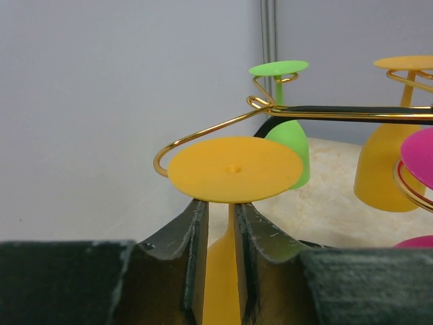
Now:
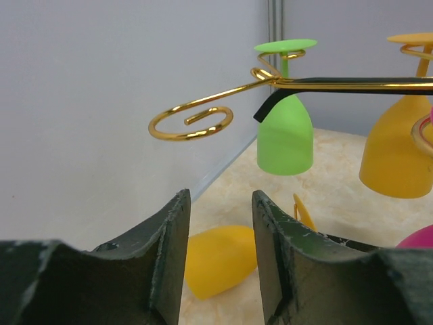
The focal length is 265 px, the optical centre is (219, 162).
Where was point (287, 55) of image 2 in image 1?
[281, 79]
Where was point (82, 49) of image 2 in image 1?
[85, 76]
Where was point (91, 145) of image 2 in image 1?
[95, 166]
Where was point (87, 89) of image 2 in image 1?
[91, 113]
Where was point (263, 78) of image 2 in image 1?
[259, 106]
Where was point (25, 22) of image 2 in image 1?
[33, 55]
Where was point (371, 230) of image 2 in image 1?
[366, 240]
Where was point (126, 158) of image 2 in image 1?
[128, 176]
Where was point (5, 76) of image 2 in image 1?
[14, 106]
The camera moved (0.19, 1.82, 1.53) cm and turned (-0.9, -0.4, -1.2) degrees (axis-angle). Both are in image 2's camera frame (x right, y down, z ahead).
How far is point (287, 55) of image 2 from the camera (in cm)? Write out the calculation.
In image 1: (281, 79)
Lens distortion: small
Corrected for the turn = (281, 79) rotated by (0.9, 0.4, 1.2) degrees = (285, 76)
Shift in y = 76 − 55 = 21 px
Pixels from centre = 76 − 162 = -86 px
Depth = (focal length × move down − pixels from centre × move ahead) / shift = (265 × 1.82 − (-86) × 1.53) / 21 = (482.3 − (-131.58)) / 21 = 613.88 / 21 = 29.2 cm
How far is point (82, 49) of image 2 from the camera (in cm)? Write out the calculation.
In image 1: (85, 76)
Lens distortion: small
Corrected for the turn = (85, 76) rotated by (0.9, 0.4, 1.2) degrees = (88, 69)
Shift in y = 69 − 49 = 20 px
Pixels from centre = 69 − 162 = -93 px
Depth = (focal length × move down − pixels from centre × move ahead) / shift = (265 × 1.82 − (-93) × 1.53) / 20 = (482.3 − (-142.29)) / 20 = 624.59 / 20 = 31.2 cm
